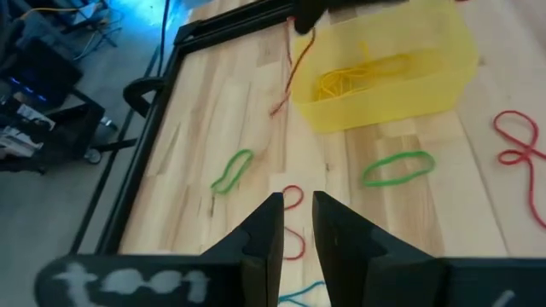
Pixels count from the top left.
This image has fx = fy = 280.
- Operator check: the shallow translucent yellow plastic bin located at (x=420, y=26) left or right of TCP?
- For the shallow translucent yellow plastic bin located at (x=420, y=26), it's right.
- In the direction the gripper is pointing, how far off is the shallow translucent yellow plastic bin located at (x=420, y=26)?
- About 27.9 cm.
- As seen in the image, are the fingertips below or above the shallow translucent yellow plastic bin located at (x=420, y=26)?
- In the image, the fingertips are below the shallow translucent yellow plastic bin located at (x=420, y=26).
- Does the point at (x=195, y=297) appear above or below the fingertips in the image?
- In the image, the point at (x=195, y=297) is below the fingertips.
